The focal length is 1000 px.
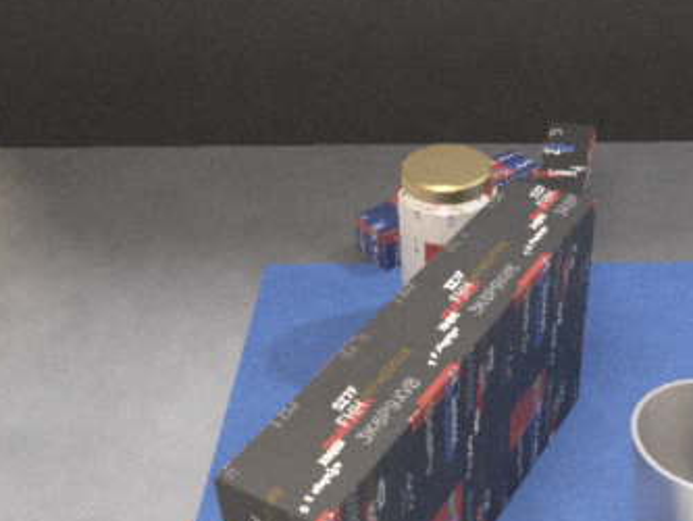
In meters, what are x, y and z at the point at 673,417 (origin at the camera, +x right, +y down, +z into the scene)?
(0.191, 0.092, 0.572)

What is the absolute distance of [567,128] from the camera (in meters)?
0.86

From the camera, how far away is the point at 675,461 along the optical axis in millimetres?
588

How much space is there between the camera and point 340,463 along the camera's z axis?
17.62 inches

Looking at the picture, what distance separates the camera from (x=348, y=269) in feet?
2.85

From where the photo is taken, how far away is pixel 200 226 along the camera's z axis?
948mm

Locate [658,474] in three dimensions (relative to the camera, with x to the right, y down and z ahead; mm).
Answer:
(163, 111, 511)

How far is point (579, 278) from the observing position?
632mm

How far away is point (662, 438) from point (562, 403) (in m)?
0.11

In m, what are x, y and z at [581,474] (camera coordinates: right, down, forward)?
(0.157, 0.142, 0.653)

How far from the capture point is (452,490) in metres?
0.54

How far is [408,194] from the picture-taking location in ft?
2.35

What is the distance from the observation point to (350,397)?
1.588 feet
